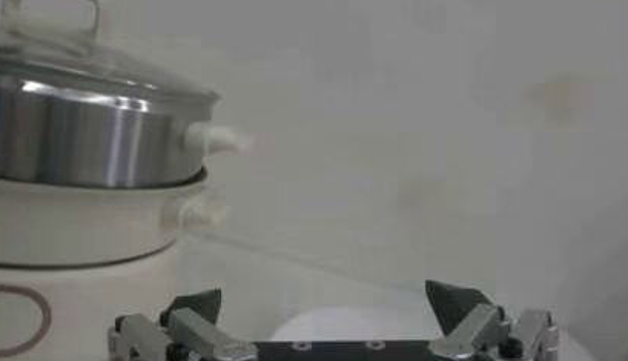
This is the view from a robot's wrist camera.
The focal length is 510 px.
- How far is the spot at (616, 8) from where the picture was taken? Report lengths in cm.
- 68.1 centimetres
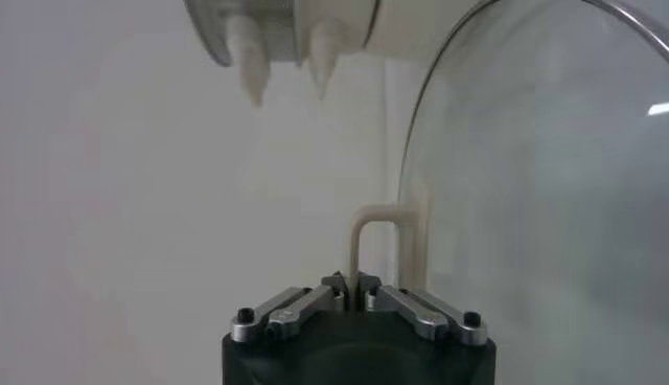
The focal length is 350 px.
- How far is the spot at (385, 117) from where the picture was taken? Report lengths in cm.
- 58.6 centimetres
